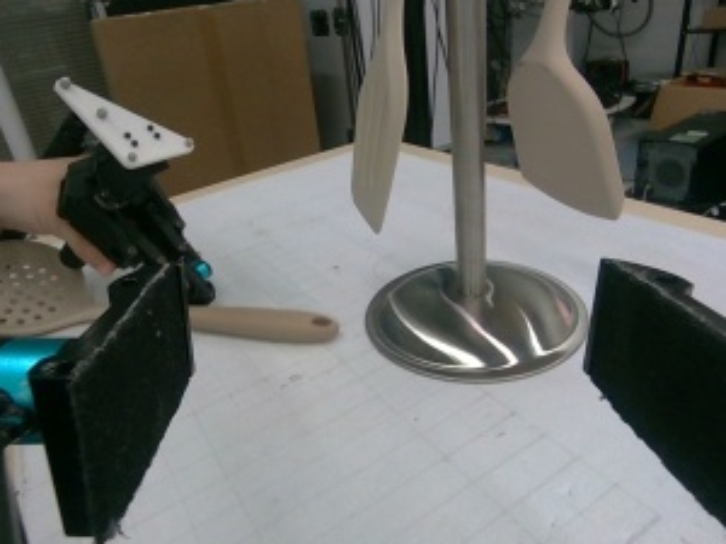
Prompt: depth from camera for the spoon at (20, 291)
[inches]
Response: 16.5

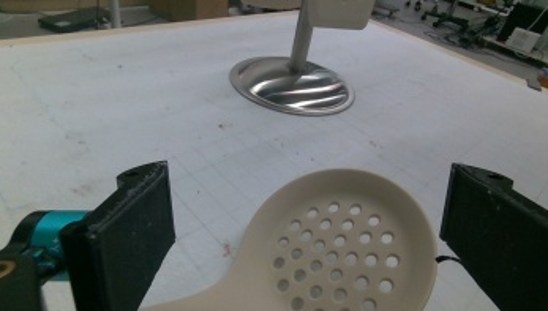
Prompt: depth from camera for the beige skimmer spoon at (334, 251)
[inches]
Response: 7.4

